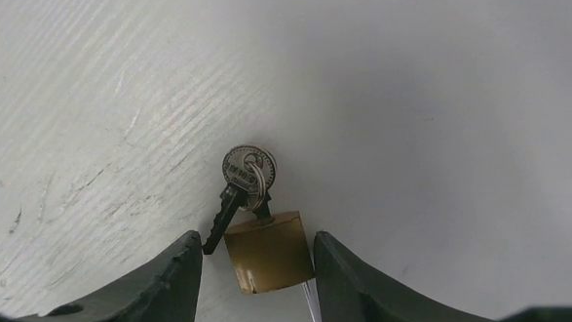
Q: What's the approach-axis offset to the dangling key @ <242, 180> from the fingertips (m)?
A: 0.011 m.
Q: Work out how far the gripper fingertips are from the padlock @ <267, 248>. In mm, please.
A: 10 mm.
